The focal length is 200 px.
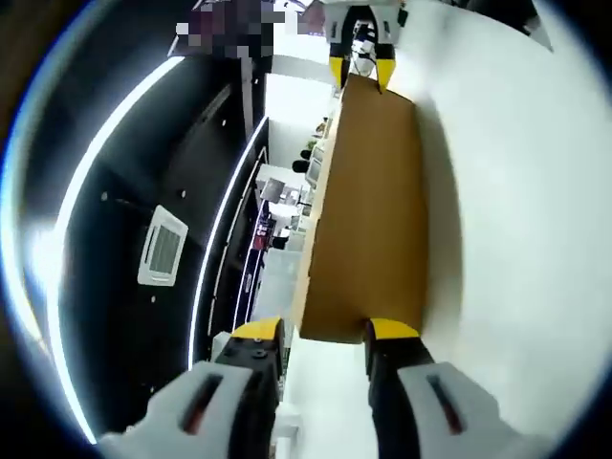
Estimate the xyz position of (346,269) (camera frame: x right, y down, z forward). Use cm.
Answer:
(1.7, 2.3, 12.6)

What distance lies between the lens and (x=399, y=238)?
144 mm

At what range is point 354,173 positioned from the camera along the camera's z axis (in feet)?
0.492

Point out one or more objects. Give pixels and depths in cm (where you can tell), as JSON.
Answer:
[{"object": "shoe box", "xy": [369, 210], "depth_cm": 14.3}, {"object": "white table", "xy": [517, 191]}]

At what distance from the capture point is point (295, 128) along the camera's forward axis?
17.504ft

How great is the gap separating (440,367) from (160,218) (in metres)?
2.670

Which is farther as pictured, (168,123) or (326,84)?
(326,84)

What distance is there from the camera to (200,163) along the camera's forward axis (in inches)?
113.64

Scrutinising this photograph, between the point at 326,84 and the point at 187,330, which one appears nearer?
the point at 187,330

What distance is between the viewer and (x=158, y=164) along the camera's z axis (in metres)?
1.856

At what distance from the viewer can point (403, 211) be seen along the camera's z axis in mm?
153

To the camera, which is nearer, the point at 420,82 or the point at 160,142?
the point at 420,82

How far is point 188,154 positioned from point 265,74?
3133mm

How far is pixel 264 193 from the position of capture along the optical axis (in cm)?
366.2

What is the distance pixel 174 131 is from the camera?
6.428 feet

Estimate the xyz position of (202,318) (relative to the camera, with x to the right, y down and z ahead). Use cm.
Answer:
(-282.5, 206.3, 388.0)

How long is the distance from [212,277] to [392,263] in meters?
5.261

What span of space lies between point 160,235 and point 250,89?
3.829 m
